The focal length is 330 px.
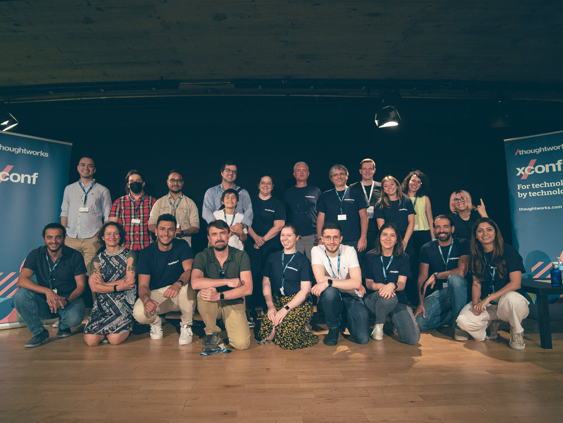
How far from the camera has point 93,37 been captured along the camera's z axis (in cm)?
344

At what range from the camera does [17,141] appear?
4001mm

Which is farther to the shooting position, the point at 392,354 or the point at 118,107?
the point at 118,107

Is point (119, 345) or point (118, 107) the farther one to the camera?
point (118, 107)

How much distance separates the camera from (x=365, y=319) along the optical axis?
9.76 feet

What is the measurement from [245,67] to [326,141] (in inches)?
61.1

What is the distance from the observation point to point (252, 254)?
4175mm

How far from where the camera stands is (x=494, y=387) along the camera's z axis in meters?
2.06

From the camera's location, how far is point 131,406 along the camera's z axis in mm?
1919

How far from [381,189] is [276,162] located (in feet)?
5.29

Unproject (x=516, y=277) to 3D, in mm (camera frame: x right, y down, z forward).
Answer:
(2089, 585, 2903)

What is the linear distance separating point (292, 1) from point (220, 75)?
1.62 meters

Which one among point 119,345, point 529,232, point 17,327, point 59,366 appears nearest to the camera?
point 59,366

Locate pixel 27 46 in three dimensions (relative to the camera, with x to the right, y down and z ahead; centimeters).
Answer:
(-269, -175, 359)

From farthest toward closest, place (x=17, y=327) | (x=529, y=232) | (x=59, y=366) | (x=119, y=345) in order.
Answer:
1. (x=529, y=232)
2. (x=17, y=327)
3. (x=119, y=345)
4. (x=59, y=366)

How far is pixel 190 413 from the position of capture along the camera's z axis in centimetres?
182

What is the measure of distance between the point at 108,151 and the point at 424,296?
4.60 m

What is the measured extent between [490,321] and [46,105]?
20.2ft

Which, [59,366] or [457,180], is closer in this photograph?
[59,366]

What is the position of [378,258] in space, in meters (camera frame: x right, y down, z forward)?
(0.96, 0.46, 3.24)

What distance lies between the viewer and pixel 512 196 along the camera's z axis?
4.65 meters

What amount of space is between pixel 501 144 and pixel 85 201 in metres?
5.87

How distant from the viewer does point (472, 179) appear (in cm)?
489
